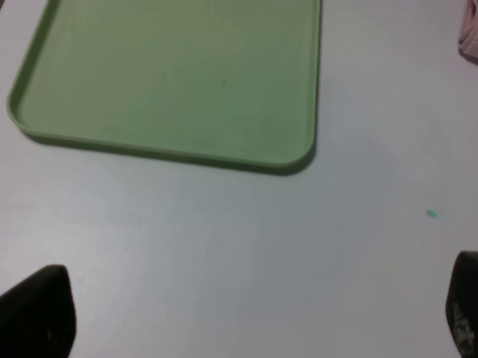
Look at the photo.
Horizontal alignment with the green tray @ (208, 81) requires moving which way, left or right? Left.
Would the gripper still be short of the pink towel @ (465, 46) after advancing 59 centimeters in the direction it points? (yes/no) No.
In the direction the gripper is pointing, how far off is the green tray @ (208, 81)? 29.5 centimeters.
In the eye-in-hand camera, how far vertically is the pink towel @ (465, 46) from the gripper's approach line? 2.5 centimeters up.
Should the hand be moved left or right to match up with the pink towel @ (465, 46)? Right.
